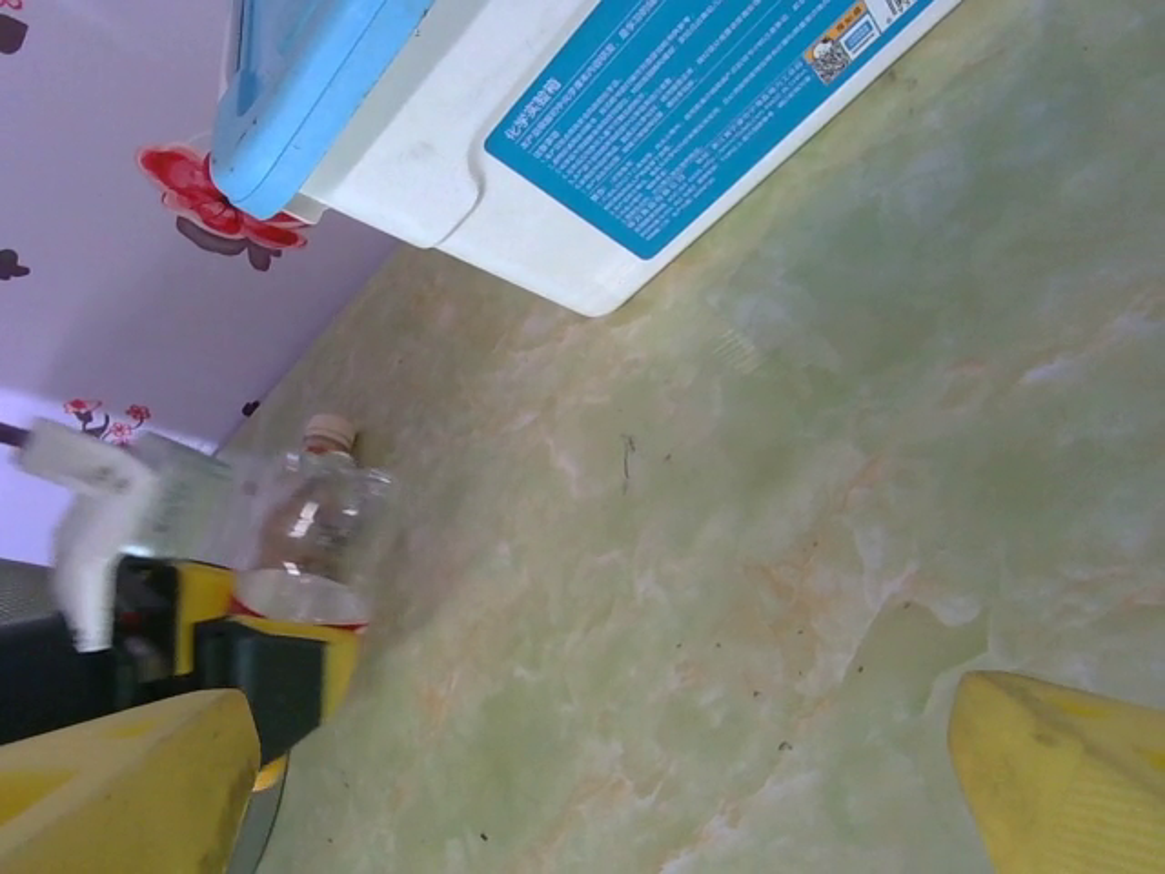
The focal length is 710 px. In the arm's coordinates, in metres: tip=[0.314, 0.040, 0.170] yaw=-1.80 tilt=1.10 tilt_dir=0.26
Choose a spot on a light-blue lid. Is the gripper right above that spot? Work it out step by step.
Light-blue lid: at (310, 55)
Going straight down, the gripper lands at: (989, 747)
Gap right in the picture ≈ -0.079 m
Gap up in the picture ≈ 0.183 m
Picture right, in the arm's axes = (cos(yaw), sin(yaw)) = (cos(-1.80), sin(-1.80)) = (-0.227, -0.974)
Picture up, in the arm's axes = (-sin(yaw), cos(yaw)) = (0.974, -0.227)
Move = gap right × picture right + gap up × picture up = -0.079 × (-0.227, -0.974) + 0.183 × (0.974, -0.227) = (0.196, 0.035) m
New position = tip + move = (0.314, 0.040) + (0.196, 0.035) = (0.510, 0.075) m
Length of the move = √(0.196² + 0.035²) = 0.199 m
Lined up (within 0.02 m)? 0.199 ≥ 0.02, so no
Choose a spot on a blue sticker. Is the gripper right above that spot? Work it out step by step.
Blue sticker: at (665, 99)
Going straight down, the gripper lands at: (989, 747)
Gap right in the picture ≈ -0.031 m
Gap up in the picture ≈ 0.219 m
Picture right, in the arm's axes = (cos(yaw), sin(yaw)) = (cos(-1.80), sin(-1.80)) = (-0.227, -0.974)
Picture up, in the arm's axes = (-sin(yaw), cos(yaw)) = (0.974, -0.227)
Move = gap right × picture right + gap up × picture up = -0.031 × (-0.227, -0.974) + 0.219 × (0.974, -0.227) = (0.220, -0.020) m
New position = tip + move = (0.314, 0.040) + (0.220, -0.020) = (0.534, 0.020) m
Length of the move = √(0.220² + (-0.020)²) = 0.221 m
Lined up (within 0.02 m)? 0.221 ≥ 0.02, so no
